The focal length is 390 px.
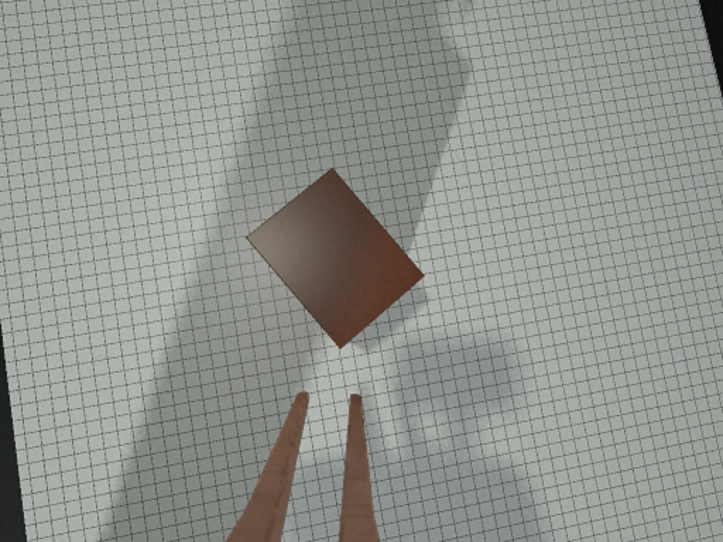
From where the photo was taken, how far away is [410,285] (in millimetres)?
177

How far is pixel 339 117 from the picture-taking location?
261 millimetres

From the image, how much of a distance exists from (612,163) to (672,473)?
0.21 meters

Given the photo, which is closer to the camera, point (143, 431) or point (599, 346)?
point (143, 431)

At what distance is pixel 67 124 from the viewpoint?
0.25m

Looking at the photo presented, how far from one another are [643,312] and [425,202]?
6.53 inches

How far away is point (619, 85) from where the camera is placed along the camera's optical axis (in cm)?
27.6

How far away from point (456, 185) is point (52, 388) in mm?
284

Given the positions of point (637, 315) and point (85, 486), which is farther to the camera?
point (637, 315)

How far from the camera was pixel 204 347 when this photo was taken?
244 millimetres

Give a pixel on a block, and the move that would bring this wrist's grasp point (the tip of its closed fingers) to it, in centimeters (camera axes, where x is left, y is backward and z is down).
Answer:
(335,257), offset (0.1, -4.4, -4.9)

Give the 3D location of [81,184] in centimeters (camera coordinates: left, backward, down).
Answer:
(17.8, -24.7, -5.5)

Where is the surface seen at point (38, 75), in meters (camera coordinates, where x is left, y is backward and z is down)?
(0.207, -0.250, -0.126)

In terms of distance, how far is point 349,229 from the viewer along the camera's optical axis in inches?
6.97

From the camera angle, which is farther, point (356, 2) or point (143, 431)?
point (356, 2)

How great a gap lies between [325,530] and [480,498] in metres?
0.10

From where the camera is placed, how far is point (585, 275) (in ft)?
0.86

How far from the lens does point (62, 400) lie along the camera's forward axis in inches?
9.33
